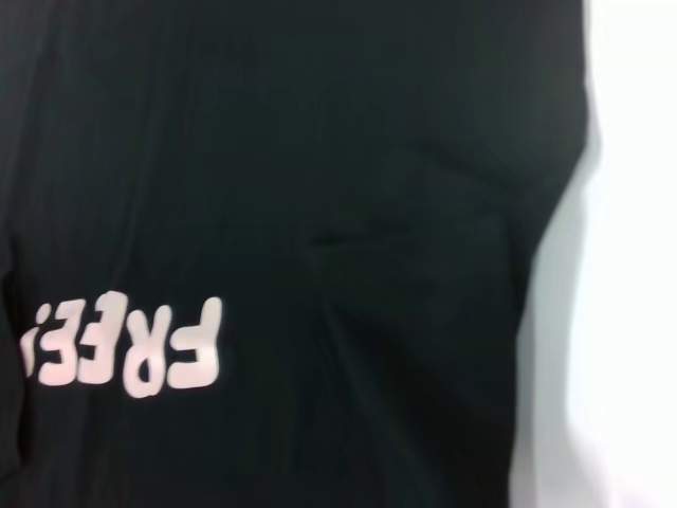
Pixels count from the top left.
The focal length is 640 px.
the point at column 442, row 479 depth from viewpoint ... 24.1 cm
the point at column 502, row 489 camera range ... 23.1 cm
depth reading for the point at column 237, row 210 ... 35.0 cm
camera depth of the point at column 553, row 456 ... 22.6 cm
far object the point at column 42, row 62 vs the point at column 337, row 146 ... the point at column 42, row 62
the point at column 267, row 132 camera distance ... 35.6 cm
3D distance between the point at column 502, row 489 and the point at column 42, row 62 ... 48.2 cm
